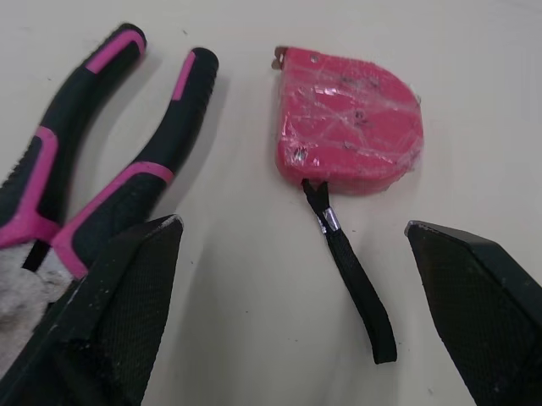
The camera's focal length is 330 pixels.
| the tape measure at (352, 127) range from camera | 13 centimeters |
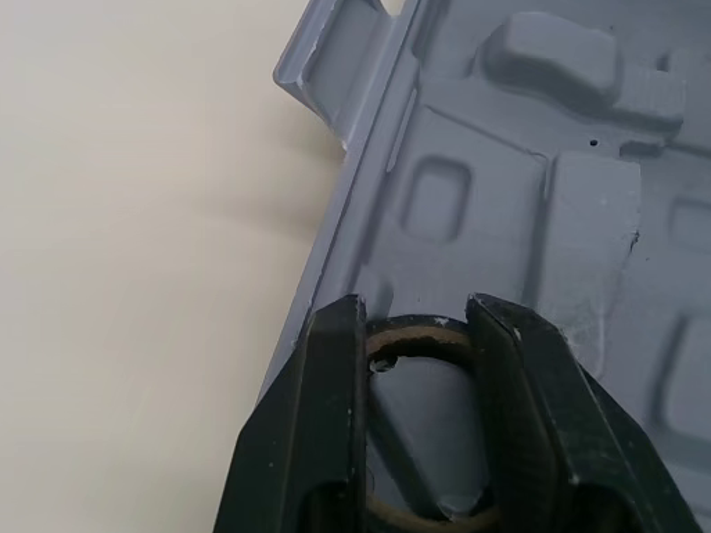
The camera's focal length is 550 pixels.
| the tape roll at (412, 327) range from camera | 10 centimeters |
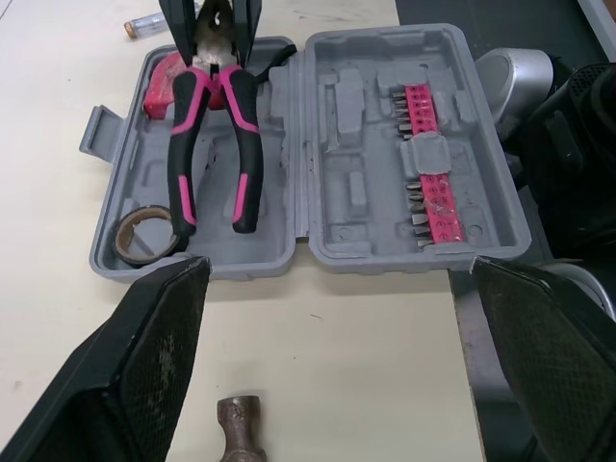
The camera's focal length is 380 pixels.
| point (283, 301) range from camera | 22 centimeters |
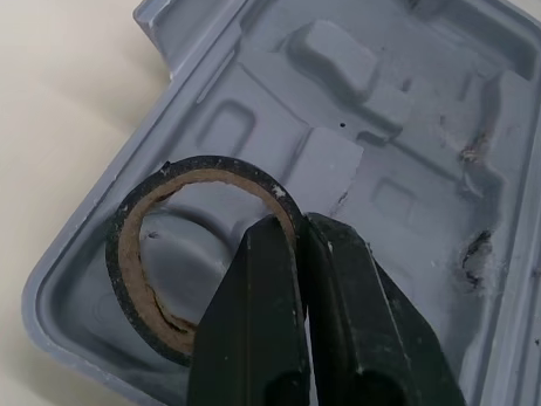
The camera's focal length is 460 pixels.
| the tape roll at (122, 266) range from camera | 9 centimeters |
